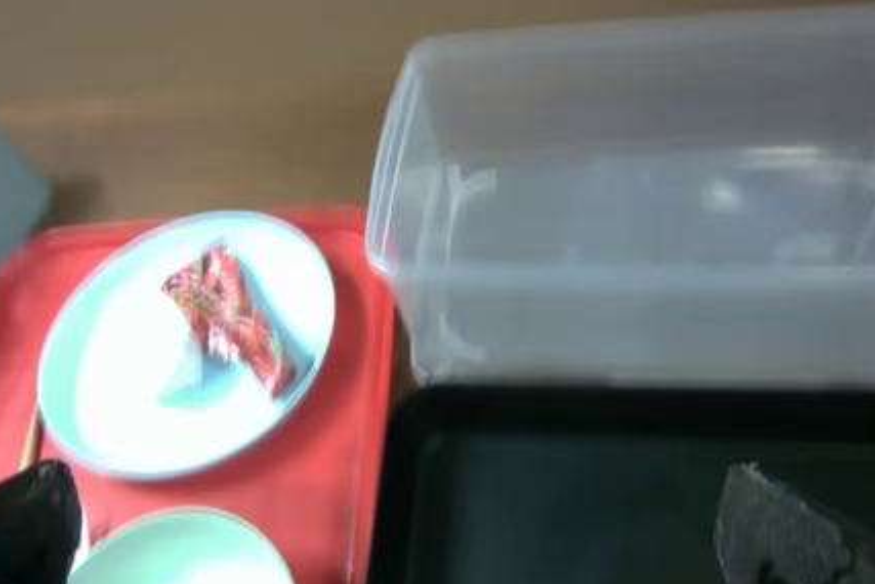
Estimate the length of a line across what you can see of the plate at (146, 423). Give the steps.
Real size ≈ 18.5 cm
Edge pixels: (53, 435), (322, 256)
Size in pixels = √((322 − 53)² + (435 − 256)²) = 323 px
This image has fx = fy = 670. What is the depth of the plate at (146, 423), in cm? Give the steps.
Depth = focal length × real size ÷ size in pixels = 670 × 18.5 ÷ 323 = 38.4 cm
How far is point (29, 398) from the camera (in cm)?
41.4
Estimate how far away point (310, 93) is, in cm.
58.5
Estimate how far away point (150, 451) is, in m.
0.37
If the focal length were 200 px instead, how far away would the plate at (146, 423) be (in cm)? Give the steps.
Depth = focal length × real size ÷ size in pixels = 200 × 18.5 ÷ 323 = 11.5 cm
